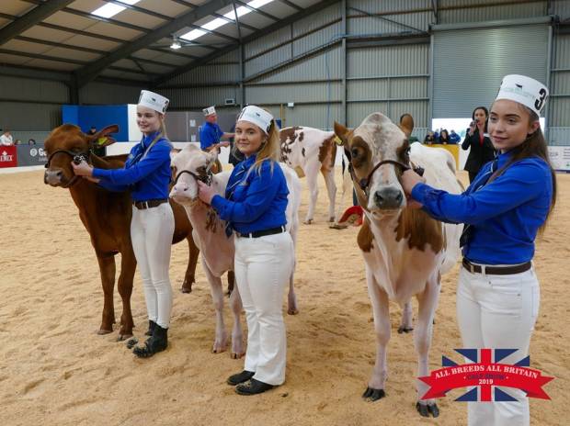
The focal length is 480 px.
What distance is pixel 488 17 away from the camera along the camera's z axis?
2091 cm

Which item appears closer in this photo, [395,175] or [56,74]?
[395,175]

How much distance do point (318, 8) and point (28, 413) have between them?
2406 centimetres

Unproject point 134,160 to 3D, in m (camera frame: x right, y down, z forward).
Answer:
(-1.13, -0.40, 3.62)

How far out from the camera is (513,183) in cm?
184

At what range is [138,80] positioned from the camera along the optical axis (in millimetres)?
28000

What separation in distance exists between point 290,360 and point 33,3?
17.0 metres

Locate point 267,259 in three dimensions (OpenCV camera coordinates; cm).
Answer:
(-10, 28, 289)

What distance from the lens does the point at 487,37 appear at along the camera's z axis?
20797 millimetres

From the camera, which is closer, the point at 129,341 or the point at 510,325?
the point at 510,325

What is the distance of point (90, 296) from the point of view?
4.99 meters

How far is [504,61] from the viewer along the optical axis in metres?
20.7

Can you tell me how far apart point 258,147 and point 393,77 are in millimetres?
21226

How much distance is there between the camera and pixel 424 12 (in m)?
21.8

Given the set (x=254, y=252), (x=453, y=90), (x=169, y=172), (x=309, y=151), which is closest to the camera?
(x=254, y=252)

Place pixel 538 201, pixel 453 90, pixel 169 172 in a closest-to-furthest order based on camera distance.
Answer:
1. pixel 538 201
2. pixel 169 172
3. pixel 453 90

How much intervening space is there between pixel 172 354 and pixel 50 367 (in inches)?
33.8

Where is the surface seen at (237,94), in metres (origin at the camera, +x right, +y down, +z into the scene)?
(-2.60, -6.53, 26.44)

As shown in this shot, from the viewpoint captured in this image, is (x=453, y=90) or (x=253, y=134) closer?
(x=253, y=134)

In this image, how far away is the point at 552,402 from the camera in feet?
9.47

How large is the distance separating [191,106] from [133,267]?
24859 mm

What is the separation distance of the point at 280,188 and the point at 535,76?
68.6ft

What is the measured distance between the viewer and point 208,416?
9.27 ft
